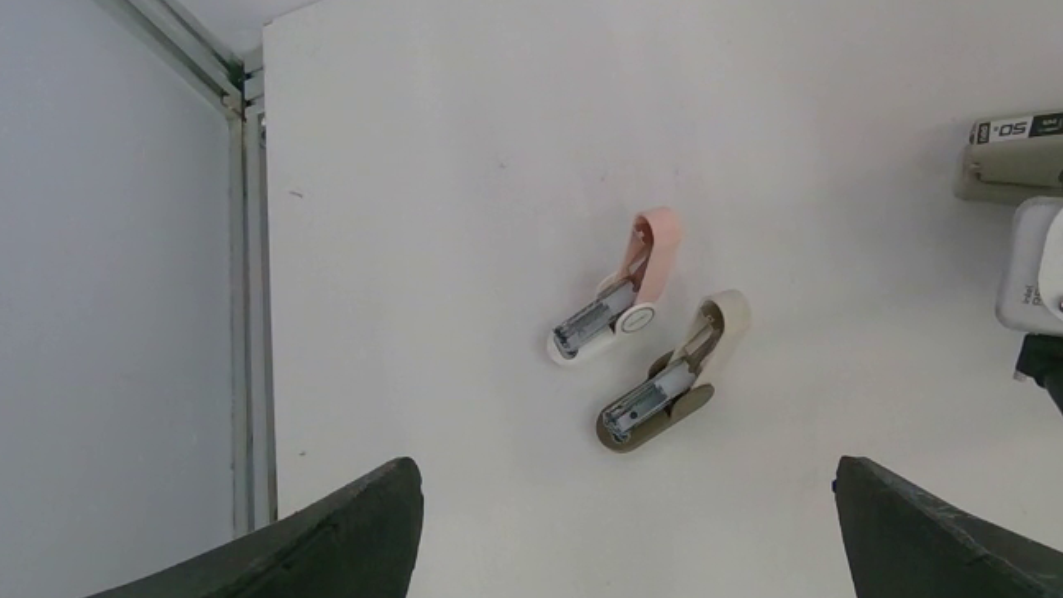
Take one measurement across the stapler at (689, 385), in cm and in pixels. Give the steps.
Actual size ≈ 3.4 cm
Edges: (660, 358), (707, 402)
Size in pixels = sqrt((707 - 660)^2 + (402 - 358)^2) = 64 px
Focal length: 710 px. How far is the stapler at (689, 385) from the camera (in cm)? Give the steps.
Distance = focal length * actual size / size in pixels = 710 * 3.4 / 64 = 37.7 cm
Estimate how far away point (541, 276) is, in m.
0.432
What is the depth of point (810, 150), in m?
0.419
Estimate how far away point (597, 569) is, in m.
0.368
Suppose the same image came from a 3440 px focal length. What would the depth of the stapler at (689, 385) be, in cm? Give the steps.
Distance = focal length * actual size / size in pixels = 3440 * 3.4 / 64 = 182.8 cm
